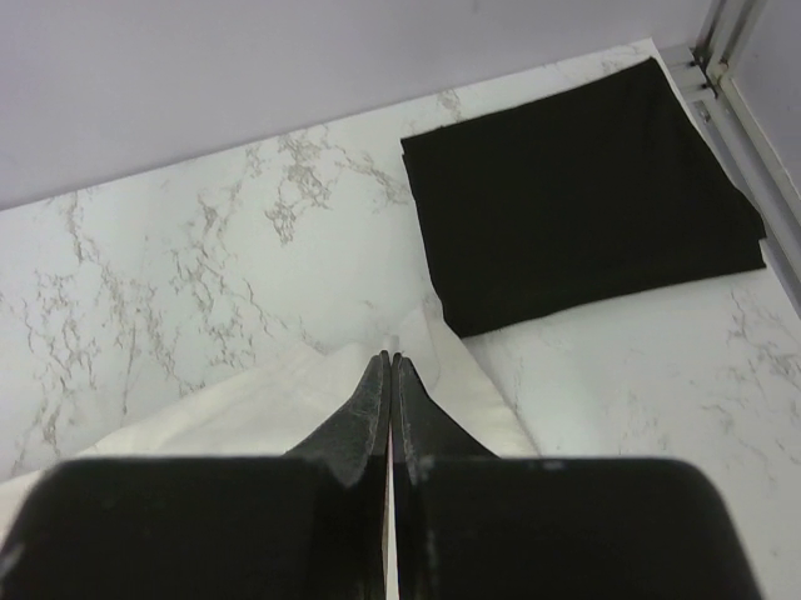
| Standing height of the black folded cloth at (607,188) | 1.7 cm |
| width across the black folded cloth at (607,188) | 23.0 cm |
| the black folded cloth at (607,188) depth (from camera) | 38.2 cm |
